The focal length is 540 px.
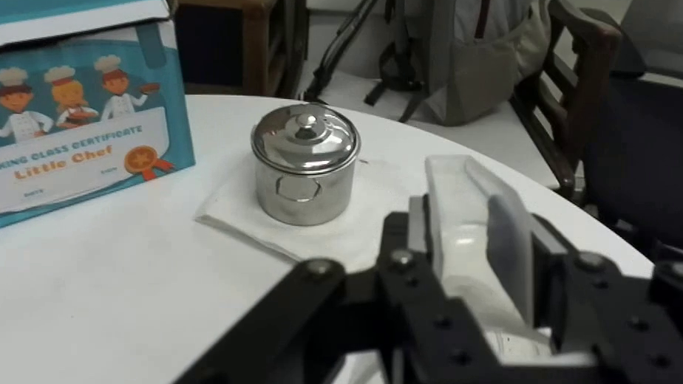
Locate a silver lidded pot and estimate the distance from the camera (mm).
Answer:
(305, 165), 448 mm

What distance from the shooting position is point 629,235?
110.0cm

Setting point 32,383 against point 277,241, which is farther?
point 277,241

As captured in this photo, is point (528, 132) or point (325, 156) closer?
point (325, 156)

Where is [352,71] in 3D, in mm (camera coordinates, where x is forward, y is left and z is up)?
(1228, -26, 276)

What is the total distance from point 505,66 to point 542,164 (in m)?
0.202

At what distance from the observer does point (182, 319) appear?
1.406 ft

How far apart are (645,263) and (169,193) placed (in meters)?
0.455

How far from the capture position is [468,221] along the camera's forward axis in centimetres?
15.7

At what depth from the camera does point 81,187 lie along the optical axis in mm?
497

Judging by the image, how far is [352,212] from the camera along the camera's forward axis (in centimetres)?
51.5

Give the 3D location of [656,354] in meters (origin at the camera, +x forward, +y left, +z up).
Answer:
(0.089, -0.052, -0.027)

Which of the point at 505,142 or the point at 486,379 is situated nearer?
the point at 486,379

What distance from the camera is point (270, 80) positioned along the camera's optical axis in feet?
3.370

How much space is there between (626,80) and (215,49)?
0.992 metres

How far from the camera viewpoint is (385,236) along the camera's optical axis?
0.154m

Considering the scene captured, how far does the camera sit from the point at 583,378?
94mm

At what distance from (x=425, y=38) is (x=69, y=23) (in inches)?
29.23
